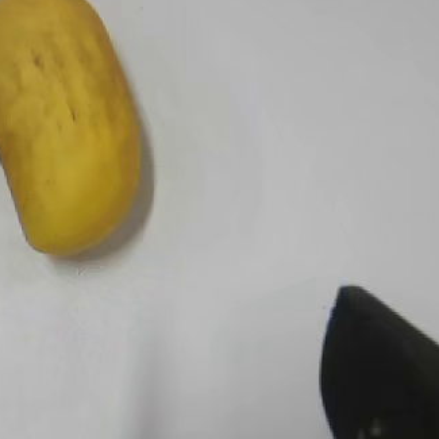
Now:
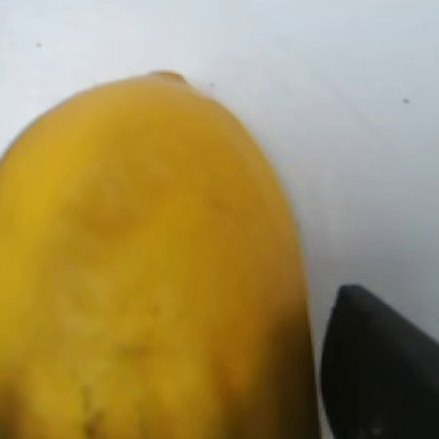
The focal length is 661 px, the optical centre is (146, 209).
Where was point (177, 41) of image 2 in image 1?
out of view
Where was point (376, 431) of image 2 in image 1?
on the gripper
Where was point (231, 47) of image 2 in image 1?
out of view
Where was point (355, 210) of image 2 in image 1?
out of view
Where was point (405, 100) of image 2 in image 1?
out of view
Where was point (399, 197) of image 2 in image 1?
out of view
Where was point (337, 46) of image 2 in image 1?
out of view
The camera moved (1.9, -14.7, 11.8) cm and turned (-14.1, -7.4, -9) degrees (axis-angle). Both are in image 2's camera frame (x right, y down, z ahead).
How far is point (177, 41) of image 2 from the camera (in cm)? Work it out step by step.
Same point in image 1: out of view, so can't triangulate
Depth by eye ≈ 12.0 cm
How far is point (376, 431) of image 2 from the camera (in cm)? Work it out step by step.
Same point in image 1: it moves with the camera, so can't triangulate
Depth by eye ≈ 9.8 cm
